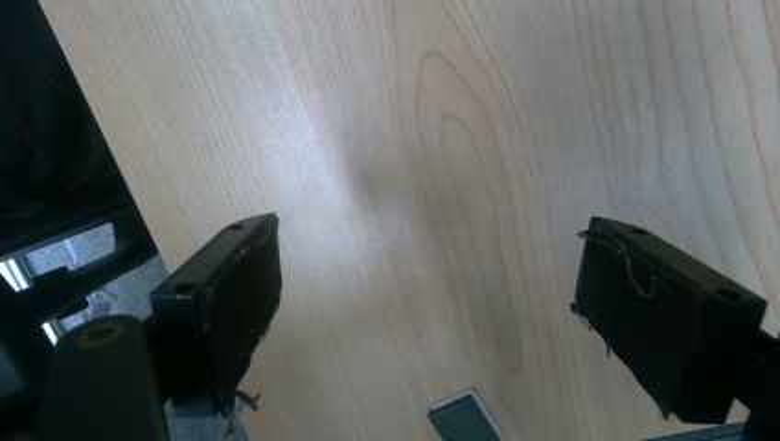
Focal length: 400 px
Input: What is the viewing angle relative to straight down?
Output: approximately 15 degrees
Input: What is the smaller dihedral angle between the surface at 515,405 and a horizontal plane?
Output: approximately 0 degrees
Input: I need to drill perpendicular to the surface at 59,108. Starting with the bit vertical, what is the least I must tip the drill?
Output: approximately 49 degrees
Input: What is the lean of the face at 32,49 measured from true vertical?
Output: approximately 79 degrees
